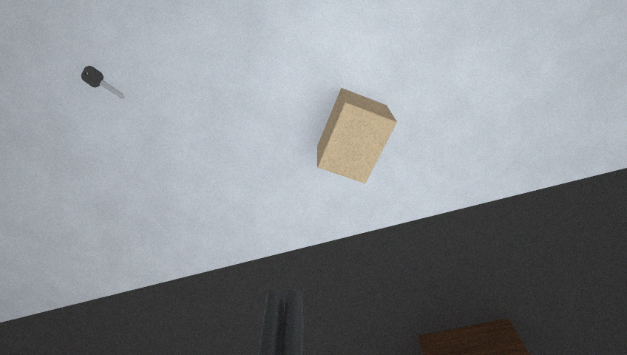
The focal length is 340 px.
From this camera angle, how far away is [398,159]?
491mm

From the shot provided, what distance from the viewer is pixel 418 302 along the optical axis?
182.0 centimetres

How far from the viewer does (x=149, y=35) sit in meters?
0.42

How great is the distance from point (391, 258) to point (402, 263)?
0.07 metres

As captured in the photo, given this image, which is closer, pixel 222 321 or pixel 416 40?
pixel 416 40

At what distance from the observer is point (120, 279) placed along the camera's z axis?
1.992 feet

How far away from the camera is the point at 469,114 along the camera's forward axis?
45.9cm

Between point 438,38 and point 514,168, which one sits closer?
point 438,38

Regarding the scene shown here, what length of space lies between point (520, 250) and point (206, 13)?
1.76 meters

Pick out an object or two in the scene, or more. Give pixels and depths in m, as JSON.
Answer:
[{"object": "key", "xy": [97, 80], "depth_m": 0.438}, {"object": "box", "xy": [354, 136], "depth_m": 0.402}]

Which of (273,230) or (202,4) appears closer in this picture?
(202,4)

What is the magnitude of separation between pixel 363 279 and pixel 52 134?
152.3 cm

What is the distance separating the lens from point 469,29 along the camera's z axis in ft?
1.34

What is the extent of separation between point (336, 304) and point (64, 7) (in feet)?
5.67

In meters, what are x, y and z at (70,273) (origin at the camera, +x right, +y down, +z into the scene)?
(-0.427, 0.168, 0.601)

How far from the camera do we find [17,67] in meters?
0.43

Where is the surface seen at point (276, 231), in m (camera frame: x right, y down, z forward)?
(-0.060, 0.088, 0.554)

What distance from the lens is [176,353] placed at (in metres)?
2.04
